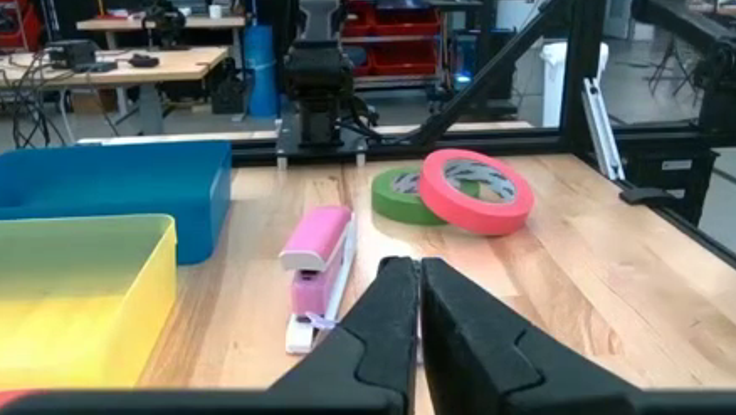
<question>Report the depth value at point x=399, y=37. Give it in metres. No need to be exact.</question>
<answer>3.6 meters or so.</answer>
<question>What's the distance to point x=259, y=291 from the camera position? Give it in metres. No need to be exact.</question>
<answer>Looks like 0.5 meters.</answer>
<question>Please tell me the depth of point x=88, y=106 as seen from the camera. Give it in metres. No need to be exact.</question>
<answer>About 3.5 meters.</answer>
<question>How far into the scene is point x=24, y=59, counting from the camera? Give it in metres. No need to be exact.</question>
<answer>Depth: 2.2 meters.</answer>
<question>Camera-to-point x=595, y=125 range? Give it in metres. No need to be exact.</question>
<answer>0.7 meters, roughly.</answer>
